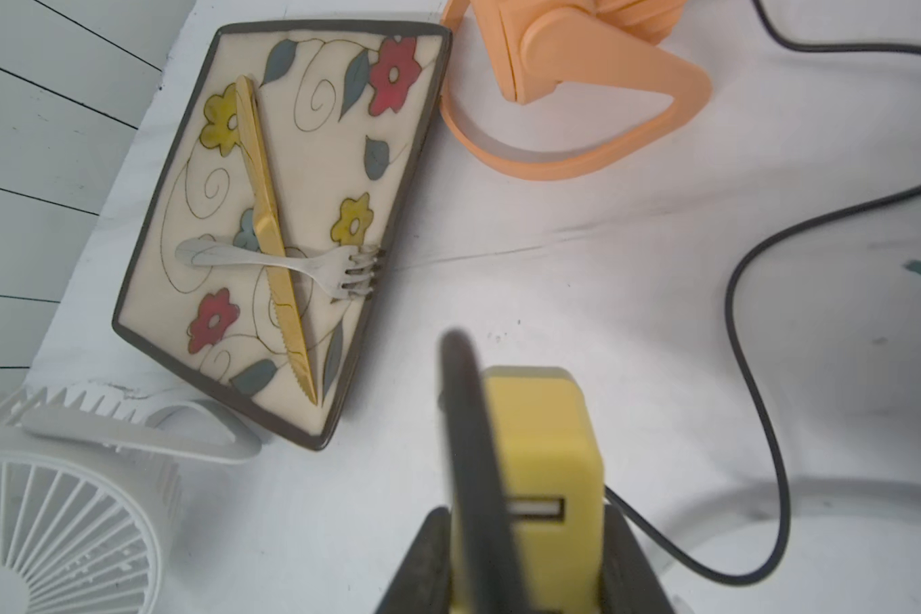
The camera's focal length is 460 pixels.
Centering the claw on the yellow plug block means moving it 0.3 cm to the right and 3.2 cm up.
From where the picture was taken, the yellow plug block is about 7.1 cm away.
